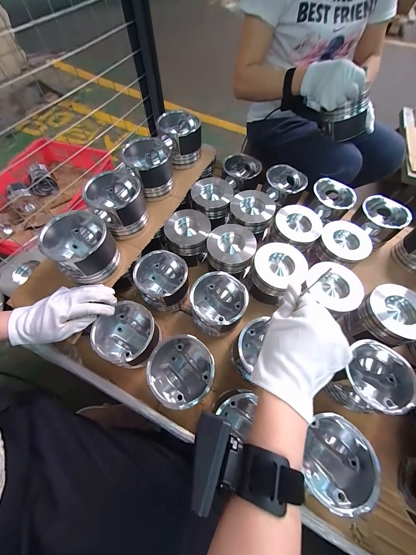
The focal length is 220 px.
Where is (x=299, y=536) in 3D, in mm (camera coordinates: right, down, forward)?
(66, 187, 164)

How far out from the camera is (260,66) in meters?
0.63

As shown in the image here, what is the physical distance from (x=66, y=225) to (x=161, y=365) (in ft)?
1.04

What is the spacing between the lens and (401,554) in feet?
1.14

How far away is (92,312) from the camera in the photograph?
0.39 meters

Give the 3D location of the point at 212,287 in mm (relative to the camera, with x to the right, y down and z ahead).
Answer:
(10, 21, 483)

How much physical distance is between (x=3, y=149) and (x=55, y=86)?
0.65 meters

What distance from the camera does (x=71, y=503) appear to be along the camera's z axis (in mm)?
282

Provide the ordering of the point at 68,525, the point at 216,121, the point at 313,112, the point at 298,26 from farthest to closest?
the point at 216,121
the point at 313,112
the point at 298,26
the point at 68,525

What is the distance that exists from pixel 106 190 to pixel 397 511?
31.10 inches

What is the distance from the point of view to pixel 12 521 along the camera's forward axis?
0.897ft

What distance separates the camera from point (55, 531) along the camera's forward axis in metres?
0.27

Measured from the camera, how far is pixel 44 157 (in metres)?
1.02

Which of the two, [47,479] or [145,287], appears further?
[145,287]

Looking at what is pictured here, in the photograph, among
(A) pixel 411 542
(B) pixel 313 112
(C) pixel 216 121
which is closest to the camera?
(A) pixel 411 542

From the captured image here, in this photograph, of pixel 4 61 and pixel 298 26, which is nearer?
pixel 298 26

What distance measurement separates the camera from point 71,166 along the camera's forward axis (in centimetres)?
116.8

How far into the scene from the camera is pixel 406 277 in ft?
1.93

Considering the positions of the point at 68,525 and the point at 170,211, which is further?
the point at 170,211

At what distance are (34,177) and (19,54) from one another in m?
1.18

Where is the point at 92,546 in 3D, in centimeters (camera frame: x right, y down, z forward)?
(-14.2, 32.8, 27.2)

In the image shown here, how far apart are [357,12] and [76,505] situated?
1.17 m

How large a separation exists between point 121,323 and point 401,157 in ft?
3.06
